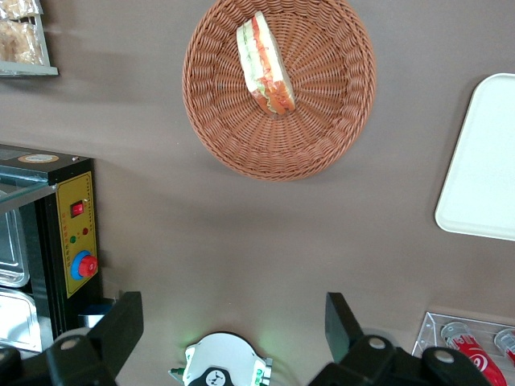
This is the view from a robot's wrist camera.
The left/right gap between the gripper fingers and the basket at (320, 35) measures 11 centimeters right.
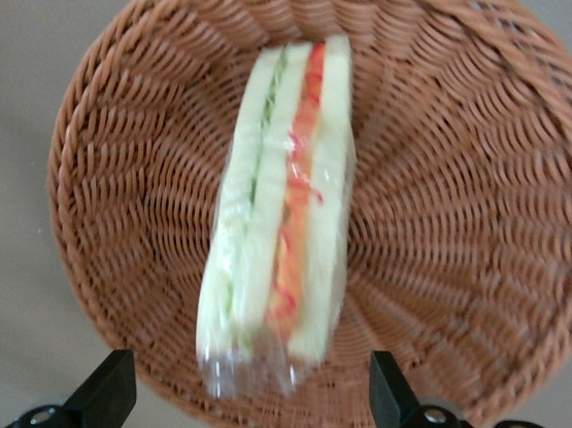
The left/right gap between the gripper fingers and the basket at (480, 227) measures 13 centimeters right.
